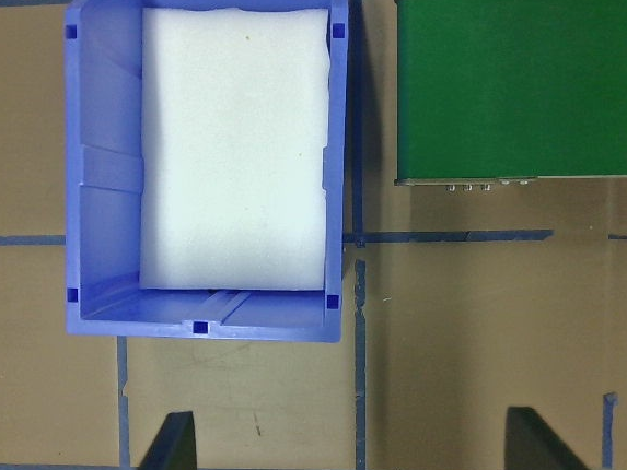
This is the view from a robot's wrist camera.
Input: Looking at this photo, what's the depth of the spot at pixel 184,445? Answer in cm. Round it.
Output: The camera is 13 cm from the spot at pixel 184,445.
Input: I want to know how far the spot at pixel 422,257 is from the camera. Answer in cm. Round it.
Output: About 49 cm from the camera.
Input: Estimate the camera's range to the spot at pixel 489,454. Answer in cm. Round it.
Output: Estimated at 50 cm.
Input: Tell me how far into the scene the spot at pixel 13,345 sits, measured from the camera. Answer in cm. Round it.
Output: It's about 52 cm away.
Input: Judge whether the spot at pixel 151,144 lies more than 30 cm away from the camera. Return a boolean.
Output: True
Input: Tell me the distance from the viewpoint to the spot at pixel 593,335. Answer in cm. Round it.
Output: Depth: 49 cm.
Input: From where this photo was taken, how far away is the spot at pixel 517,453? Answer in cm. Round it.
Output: The spot at pixel 517,453 sits about 13 cm away.
